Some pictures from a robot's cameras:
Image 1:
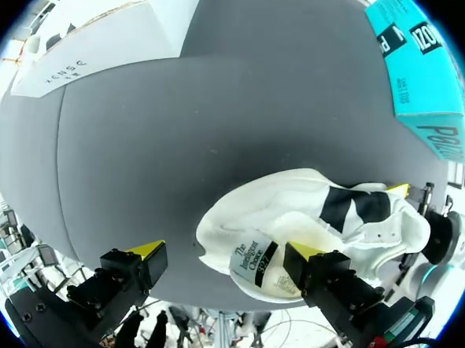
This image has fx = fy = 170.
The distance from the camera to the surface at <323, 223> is 121 mm.
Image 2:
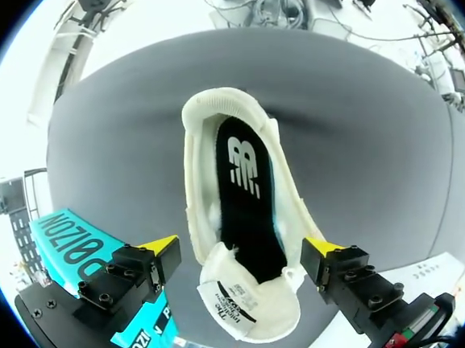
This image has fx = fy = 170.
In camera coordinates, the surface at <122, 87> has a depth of 233 mm.
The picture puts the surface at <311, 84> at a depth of 176 mm.
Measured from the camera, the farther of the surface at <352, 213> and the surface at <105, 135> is the surface at <105, 135>.
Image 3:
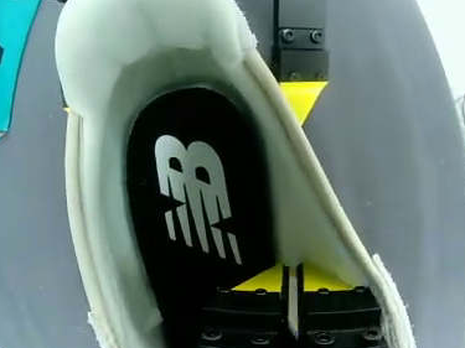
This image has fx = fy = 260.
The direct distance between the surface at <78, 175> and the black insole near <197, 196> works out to 50 mm.
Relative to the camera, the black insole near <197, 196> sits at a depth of 110 mm.
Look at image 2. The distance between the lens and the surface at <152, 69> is 217 mm.
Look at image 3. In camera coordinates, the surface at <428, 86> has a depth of 157 mm.
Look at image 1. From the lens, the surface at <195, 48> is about 152 mm away.
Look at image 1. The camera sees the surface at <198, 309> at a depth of 773 mm.
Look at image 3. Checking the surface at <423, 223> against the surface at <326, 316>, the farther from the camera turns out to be the surface at <423, 223>.
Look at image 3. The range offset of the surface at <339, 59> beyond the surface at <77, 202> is 80 mm.
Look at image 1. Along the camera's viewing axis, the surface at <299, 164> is 177 mm out.
